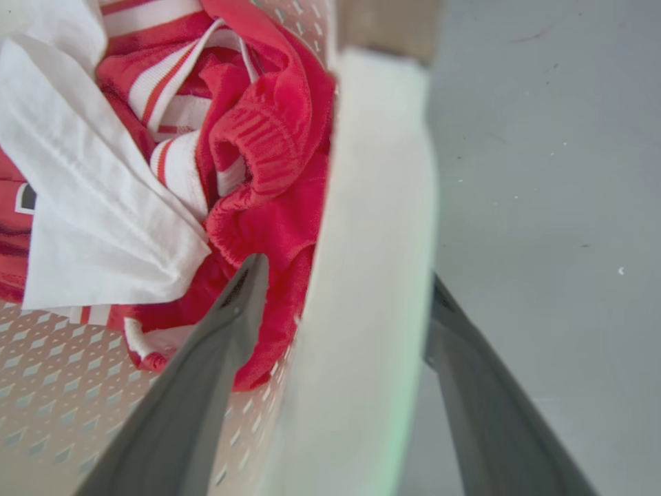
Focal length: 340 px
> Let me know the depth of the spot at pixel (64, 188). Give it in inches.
about 5.8 inches
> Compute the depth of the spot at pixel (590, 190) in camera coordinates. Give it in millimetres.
about 184 millimetres
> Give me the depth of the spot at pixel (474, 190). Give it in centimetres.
about 19.3 centimetres
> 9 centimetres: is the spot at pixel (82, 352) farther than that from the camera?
yes
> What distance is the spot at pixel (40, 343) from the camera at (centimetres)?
about 19.3 centimetres
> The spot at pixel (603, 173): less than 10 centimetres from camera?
no
